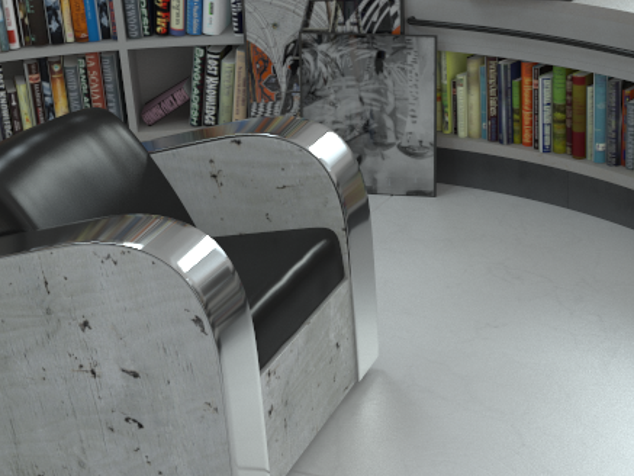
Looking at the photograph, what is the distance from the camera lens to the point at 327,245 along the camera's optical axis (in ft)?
9.71

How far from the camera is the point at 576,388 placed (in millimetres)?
3111

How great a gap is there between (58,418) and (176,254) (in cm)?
48

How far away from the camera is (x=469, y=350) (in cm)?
334

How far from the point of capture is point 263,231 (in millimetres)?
3097

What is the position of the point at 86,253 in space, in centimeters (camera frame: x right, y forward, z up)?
(-43, 246, -3)

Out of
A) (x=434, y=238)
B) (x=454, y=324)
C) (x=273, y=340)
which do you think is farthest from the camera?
(x=434, y=238)

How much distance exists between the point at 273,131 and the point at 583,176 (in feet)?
4.82

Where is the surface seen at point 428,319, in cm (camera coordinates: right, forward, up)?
(31, 352, -23)

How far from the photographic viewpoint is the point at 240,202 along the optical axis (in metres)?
3.09

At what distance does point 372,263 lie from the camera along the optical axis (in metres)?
3.17

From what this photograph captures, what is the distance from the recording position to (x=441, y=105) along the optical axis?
4451 millimetres

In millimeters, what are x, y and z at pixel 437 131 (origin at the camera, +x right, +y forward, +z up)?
(425, 4515, 376)

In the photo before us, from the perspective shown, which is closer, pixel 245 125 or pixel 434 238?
pixel 245 125

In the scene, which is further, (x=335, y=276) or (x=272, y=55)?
(x=272, y=55)

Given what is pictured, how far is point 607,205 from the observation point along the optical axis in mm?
4077

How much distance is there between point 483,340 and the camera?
11.1ft

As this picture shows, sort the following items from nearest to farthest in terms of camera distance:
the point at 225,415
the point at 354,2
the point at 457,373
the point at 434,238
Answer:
1. the point at 225,415
2. the point at 457,373
3. the point at 434,238
4. the point at 354,2

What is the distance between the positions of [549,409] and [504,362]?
0.87ft

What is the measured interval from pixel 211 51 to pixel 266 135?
5.66 feet

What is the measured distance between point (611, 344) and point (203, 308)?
1.33m

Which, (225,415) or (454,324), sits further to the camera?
(454,324)

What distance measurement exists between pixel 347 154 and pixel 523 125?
4.52ft
